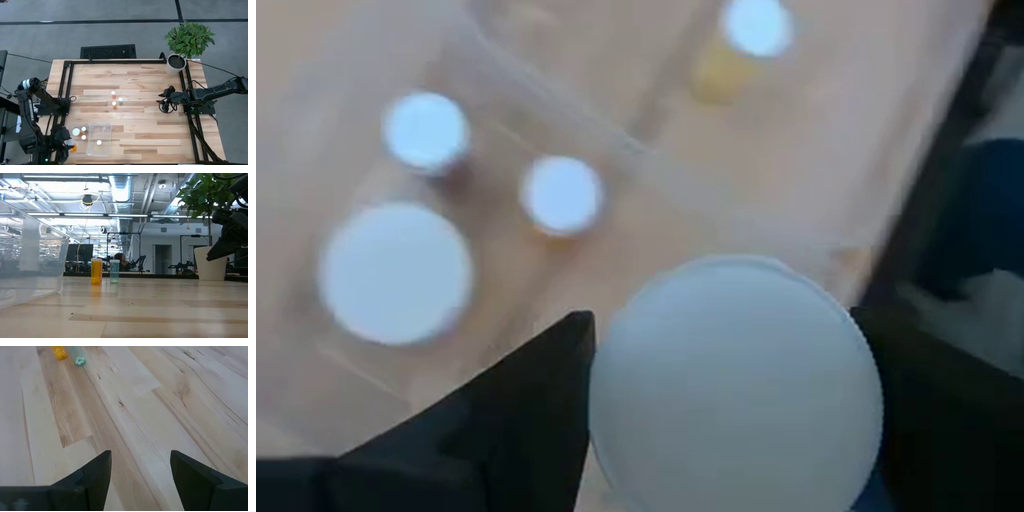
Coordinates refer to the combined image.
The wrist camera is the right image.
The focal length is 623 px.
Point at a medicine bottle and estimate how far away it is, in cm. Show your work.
Pixel: (737, 405)
Opposite edges: (588, 410), (883, 410)
Span in the image = 883 - 588 = 295 px
Physical span ≈ 4.3 cm
Distance from the camera = focal length · physical span / span in the image = 623 · 4.3 / 295 = 9.1 cm
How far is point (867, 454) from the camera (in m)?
0.088
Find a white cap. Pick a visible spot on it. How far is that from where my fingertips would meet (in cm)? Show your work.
Where the fingertips would meet: pixel (719, 337), depth ≈ 11.0 cm
White cap: pixel (617, 425), depth ≈ 9.0 cm
Ahead = object depth - fingertip depth = 9.0 - 11.0 = -2.0 cm
Right of the fingertips ≈ -1.7 cm
Down from the fingertips ≈ 0.9 cm
Straight-line distance = √(ahead² + right² + down²) = √((-2.0)² + (-1.7)² + 0.9²) = 2.8 cm
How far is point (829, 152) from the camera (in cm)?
32.0
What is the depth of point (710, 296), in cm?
9.3
